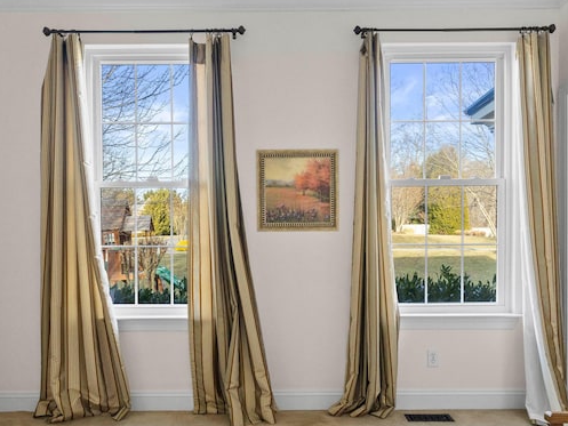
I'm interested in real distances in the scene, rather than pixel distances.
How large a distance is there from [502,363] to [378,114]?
187 centimetres

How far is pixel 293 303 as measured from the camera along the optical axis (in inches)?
144

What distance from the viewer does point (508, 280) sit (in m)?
3.76

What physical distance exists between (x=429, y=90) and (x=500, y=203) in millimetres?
922

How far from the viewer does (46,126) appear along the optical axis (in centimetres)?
353

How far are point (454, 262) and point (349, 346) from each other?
973mm

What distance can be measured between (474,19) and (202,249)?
2.36 metres

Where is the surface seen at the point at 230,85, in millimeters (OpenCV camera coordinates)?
(-347, -827, 3545)

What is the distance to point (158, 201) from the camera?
12.5ft

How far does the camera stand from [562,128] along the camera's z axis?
3.57 metres

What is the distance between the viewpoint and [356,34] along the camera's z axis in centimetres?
364

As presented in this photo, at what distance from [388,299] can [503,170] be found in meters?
1.22

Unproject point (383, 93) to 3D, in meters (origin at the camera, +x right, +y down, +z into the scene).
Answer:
(0.65, -0.79, 3.59)

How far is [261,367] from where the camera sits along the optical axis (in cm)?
346

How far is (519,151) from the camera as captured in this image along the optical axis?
353 cm

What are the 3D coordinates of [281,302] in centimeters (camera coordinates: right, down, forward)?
(-2, 60, 366)

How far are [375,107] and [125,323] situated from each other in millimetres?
2188

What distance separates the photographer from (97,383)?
3494 mm
